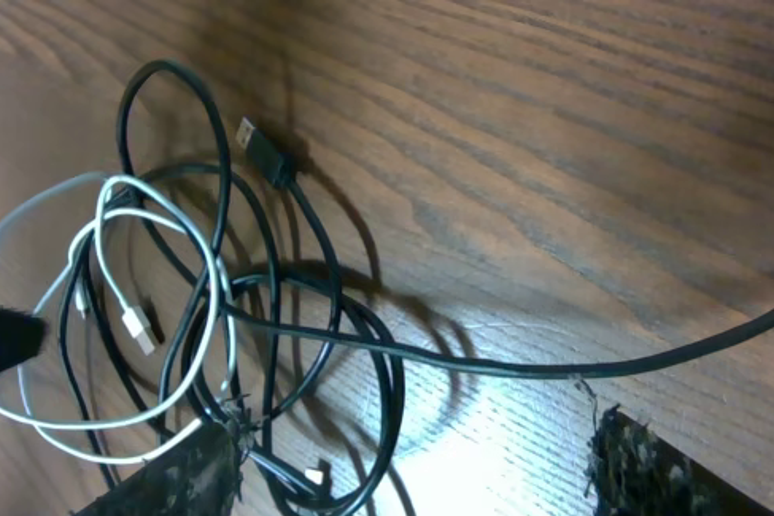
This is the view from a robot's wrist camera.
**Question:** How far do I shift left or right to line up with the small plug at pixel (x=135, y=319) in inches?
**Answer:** 5.8 in left

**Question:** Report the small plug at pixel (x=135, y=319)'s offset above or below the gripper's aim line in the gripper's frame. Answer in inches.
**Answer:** 2.5 in down

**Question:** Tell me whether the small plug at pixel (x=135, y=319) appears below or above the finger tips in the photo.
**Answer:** Above

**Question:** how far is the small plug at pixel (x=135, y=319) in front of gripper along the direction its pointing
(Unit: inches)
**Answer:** Approximately 6.9 in

